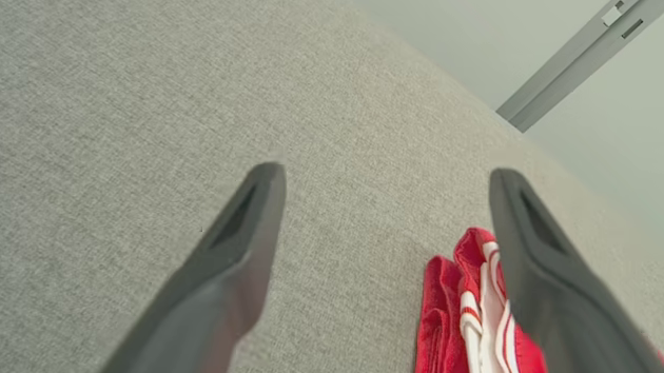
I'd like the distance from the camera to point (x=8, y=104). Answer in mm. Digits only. 205
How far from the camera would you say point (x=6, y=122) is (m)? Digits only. 0.200
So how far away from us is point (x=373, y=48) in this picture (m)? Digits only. 0.415
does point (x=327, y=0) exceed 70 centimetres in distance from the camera no
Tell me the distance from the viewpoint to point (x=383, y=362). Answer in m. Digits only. 0.226
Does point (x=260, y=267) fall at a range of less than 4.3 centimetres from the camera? no
